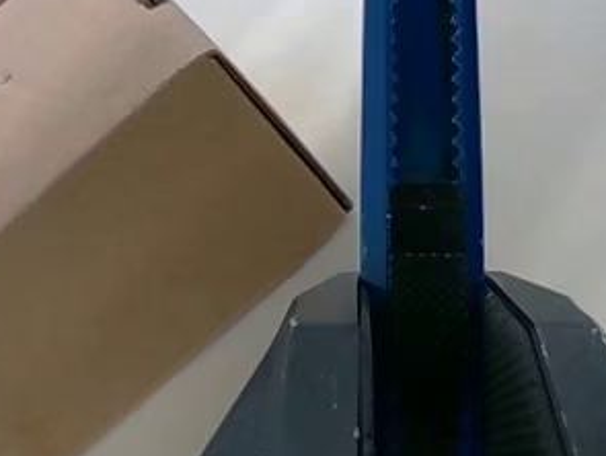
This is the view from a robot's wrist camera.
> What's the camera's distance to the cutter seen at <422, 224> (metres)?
0.092 m from the camera.
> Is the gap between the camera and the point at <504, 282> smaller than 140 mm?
yes
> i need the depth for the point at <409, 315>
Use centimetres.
Its depth is about 8.8 cm.
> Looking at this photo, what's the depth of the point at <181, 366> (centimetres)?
The point at <181, 366> sits about 20.5 cm away.
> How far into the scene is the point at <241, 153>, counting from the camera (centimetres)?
It's about 17.1 cm away.
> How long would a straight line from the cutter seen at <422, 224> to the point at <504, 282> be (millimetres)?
11 mm or so.
